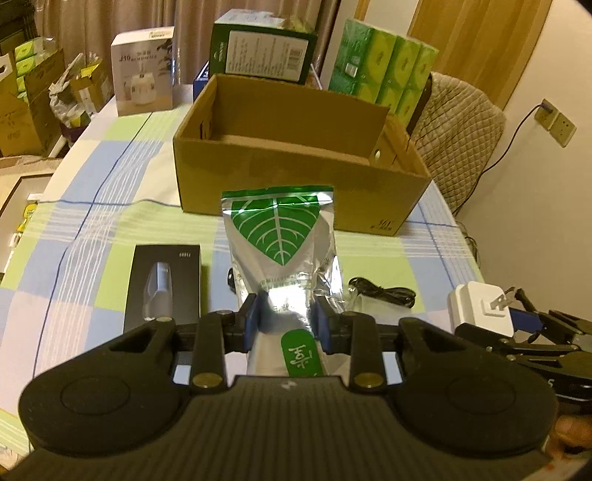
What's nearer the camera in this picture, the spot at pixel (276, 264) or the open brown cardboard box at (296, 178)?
The spot at pixel (276, 264)

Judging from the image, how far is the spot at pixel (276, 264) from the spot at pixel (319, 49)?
1.515 m

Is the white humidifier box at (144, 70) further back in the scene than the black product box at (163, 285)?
Yes

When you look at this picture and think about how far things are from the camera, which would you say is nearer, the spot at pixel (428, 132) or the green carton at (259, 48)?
The green carton at (259, 48)

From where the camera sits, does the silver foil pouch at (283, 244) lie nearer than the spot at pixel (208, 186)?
Yes

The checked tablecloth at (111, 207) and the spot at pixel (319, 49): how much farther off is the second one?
0.898 m

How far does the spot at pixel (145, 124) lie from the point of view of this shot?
0.499 m

